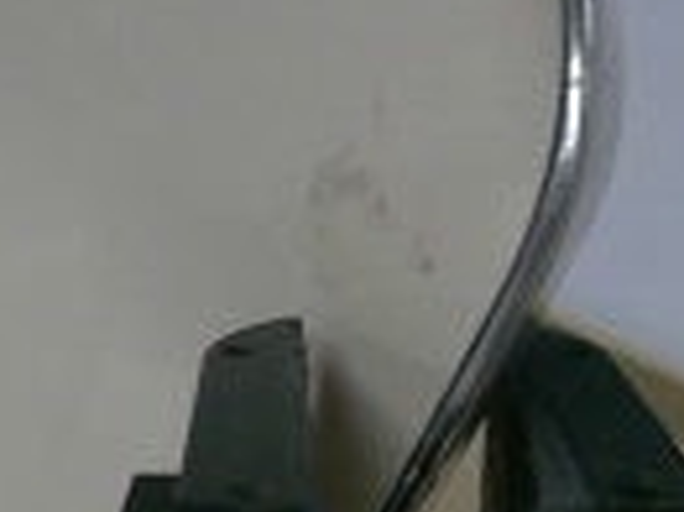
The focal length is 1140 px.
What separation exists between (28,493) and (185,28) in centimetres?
6.7

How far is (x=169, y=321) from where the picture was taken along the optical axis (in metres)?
0.128

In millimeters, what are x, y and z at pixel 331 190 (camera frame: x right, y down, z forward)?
(-1, -6, 108)

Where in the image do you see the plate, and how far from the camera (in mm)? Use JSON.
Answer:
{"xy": [107, 117], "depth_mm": 139}

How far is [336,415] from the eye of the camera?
105 mm

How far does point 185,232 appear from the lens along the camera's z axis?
0.126 metres

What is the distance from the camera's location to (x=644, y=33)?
1.108ft

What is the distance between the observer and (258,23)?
11.7 cm

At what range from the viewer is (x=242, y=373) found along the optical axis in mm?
94

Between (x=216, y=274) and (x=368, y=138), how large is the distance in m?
0.026

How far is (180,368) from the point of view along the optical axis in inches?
4.97

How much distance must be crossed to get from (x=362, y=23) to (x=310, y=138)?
0.012 m

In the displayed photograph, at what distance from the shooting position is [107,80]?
139 millimetres

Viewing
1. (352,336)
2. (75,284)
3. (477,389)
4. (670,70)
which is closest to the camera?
(477,389)

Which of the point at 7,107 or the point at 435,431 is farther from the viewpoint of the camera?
the point at 7,107

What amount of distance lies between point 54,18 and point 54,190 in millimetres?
22

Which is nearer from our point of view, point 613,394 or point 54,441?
point 613,394

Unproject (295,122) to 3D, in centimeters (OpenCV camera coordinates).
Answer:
(-0.5, -1.3, 11.2)
